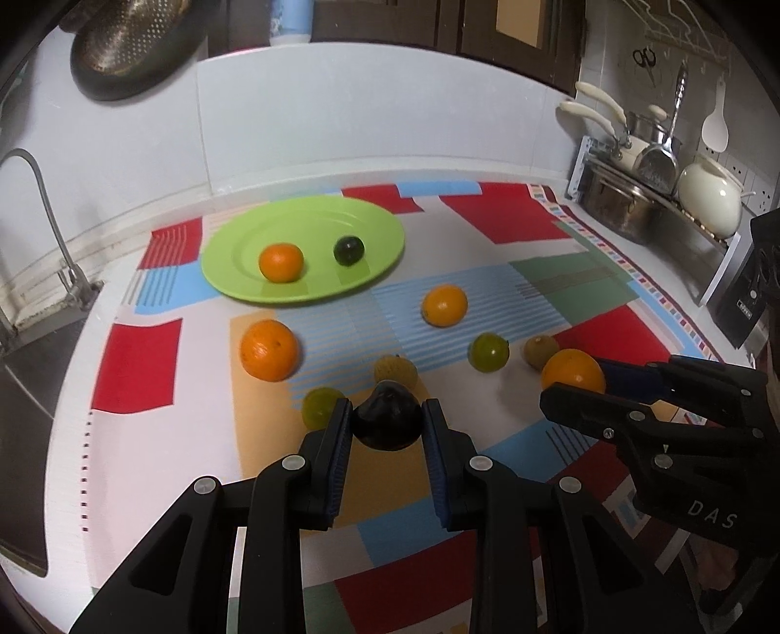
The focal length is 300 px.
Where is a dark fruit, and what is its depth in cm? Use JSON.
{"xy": [388, 421], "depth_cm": 10.7}
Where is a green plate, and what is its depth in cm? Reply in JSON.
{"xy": [312, 223], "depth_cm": 34.1}
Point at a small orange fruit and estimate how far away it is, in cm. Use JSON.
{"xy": [269, 344], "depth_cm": 17.4}
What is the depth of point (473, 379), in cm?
20.4
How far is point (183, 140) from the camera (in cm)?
26.8
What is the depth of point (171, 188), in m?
0.307
